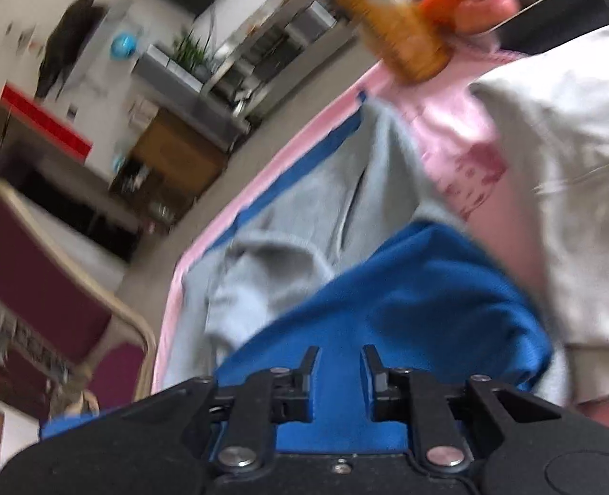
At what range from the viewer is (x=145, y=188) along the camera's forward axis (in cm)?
239.5

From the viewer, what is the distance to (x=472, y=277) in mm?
186

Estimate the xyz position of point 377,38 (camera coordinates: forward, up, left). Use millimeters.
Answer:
(363, 247, -78)

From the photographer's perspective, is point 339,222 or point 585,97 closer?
point 585,97

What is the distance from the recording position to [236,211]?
0.61 metres

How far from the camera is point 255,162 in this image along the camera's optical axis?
1.98 m

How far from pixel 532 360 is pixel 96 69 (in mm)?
2809

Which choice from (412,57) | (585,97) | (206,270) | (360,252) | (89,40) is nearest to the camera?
(585,97)

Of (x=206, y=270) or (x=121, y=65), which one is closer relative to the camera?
(x=206, y=270)

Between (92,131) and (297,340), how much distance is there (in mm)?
2814

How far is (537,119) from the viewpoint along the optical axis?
163 mm

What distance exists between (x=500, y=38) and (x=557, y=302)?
32.2 cm

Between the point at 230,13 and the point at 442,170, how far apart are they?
2245 mm

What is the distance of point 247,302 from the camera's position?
35.0cm

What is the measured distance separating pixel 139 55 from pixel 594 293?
103.94 inches

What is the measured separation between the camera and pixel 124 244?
3.79m

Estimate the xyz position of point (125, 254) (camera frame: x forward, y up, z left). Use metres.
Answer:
(3.769, -0.047, 2.073)

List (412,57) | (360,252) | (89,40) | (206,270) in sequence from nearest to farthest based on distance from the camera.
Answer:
(360,252) → (412,57) → (206,270) → (89,40)

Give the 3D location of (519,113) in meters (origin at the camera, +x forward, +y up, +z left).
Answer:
(0.179, 0.084, -0.127)

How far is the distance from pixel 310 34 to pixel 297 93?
0.41 m

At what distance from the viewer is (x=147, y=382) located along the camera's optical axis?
53.3 centimetres

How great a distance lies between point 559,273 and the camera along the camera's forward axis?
0.445 ft

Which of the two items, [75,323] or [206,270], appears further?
[75,323]
